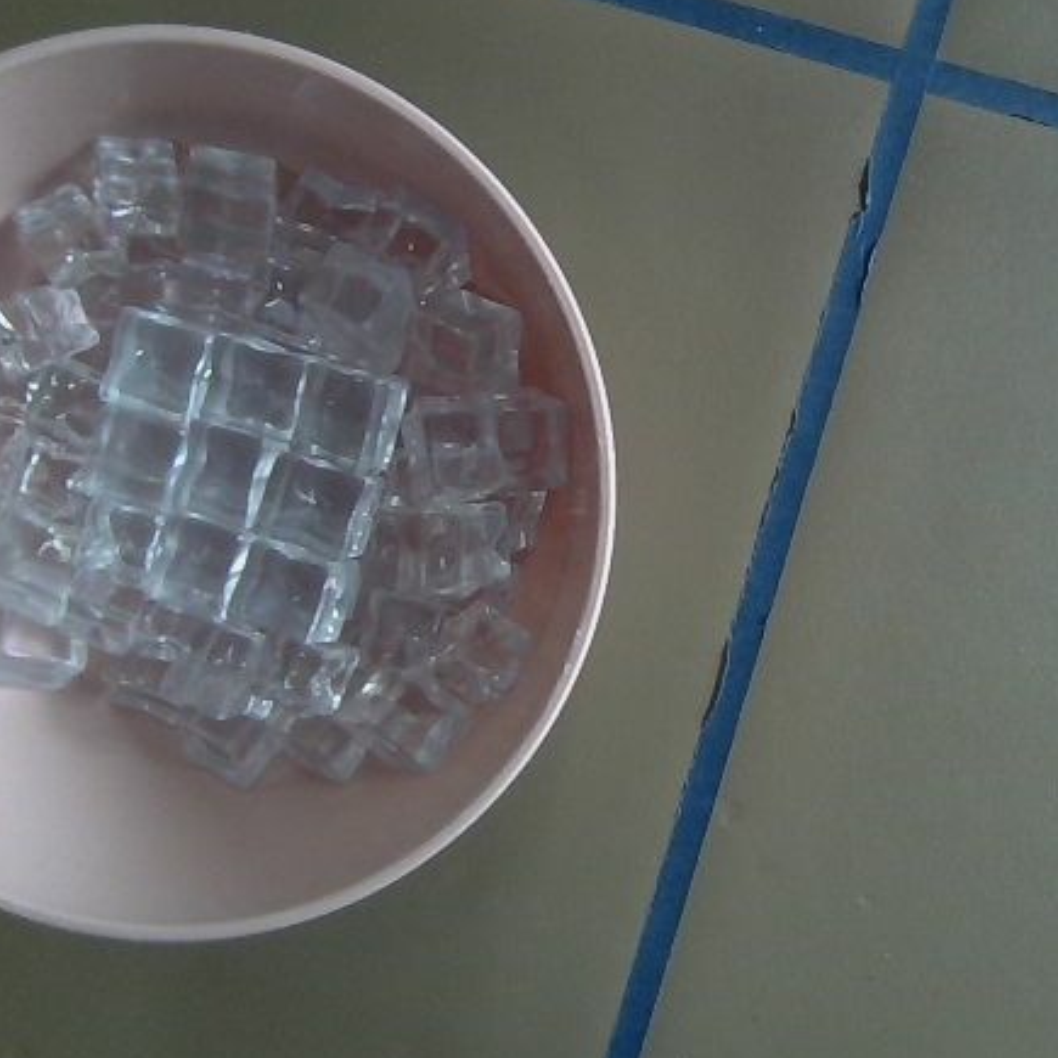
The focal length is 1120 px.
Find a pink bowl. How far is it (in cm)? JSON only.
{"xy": [52, 803], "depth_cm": 28.6}
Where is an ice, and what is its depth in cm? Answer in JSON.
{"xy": [25, 655], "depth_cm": 29.7}
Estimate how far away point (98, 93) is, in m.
0.26
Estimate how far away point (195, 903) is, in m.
0.27
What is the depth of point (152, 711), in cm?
30.9
